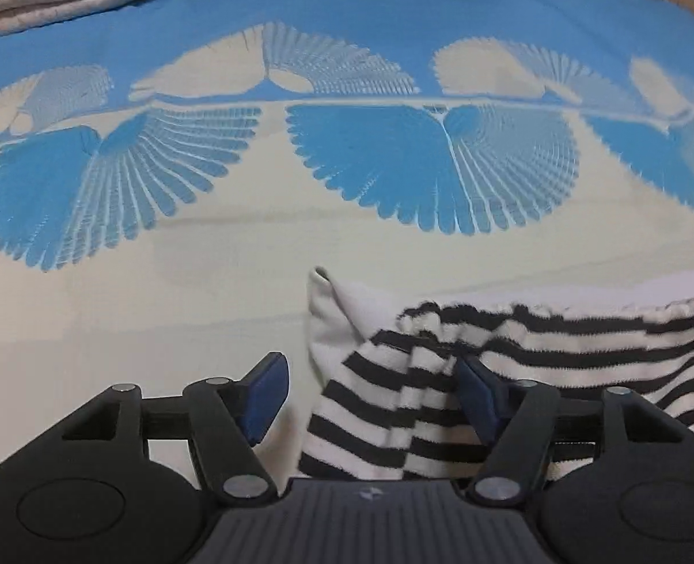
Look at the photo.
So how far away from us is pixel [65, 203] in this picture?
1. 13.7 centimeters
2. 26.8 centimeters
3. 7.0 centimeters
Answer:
2
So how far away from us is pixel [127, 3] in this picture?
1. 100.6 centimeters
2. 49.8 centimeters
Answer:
2
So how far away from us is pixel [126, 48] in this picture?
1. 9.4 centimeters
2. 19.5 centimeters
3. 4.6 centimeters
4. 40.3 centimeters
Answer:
4
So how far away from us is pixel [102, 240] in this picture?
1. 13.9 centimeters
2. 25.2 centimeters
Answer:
2
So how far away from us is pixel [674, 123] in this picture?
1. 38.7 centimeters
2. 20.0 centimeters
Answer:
1
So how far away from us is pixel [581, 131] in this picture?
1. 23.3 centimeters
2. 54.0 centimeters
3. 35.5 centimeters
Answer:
3
